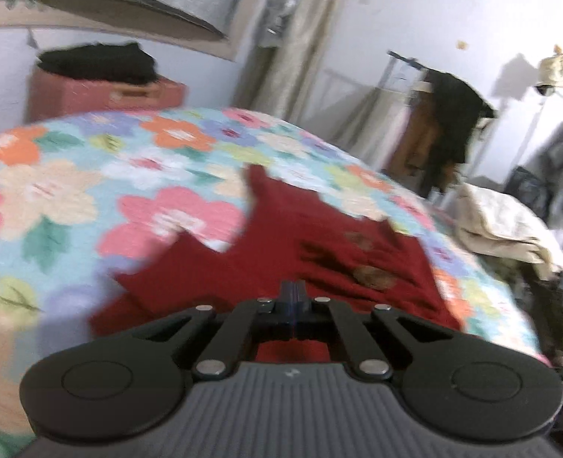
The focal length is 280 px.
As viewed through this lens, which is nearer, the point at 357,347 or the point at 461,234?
the point at 357,347

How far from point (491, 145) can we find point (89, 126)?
1.766 meters

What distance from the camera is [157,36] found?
755 mm

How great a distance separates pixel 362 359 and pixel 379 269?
303 millimetres

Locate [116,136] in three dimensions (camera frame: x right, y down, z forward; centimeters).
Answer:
(-28.4, -15.6, 39.7)

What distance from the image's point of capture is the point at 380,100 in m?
1.153

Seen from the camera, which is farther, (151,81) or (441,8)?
(441,8)

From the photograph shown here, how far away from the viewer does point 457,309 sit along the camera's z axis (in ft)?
1.244

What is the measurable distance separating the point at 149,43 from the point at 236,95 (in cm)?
72.5

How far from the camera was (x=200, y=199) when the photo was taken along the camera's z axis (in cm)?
35.0

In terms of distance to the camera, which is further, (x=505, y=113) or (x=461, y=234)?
(x=505, y=113)

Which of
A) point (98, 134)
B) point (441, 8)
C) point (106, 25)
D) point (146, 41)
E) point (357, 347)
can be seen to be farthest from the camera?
point (441, 8)

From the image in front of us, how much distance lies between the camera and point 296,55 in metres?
1.153

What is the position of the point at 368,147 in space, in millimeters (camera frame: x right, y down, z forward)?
(387, -366, 1165)

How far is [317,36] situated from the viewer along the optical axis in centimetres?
119.8

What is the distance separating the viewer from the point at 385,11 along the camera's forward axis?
3.768 ft

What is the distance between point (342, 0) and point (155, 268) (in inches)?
66.83

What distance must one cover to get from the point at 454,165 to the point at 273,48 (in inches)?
41.60

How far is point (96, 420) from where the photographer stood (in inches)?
1.49

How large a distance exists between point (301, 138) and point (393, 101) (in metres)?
0.536

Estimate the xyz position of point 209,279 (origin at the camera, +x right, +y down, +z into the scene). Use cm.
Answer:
(-6.1, 4.2, 22.8)

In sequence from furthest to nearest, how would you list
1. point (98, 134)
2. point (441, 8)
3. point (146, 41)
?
point (441, 8), point (146, 41), point (98, 134)

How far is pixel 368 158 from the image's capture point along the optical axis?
1175 mm
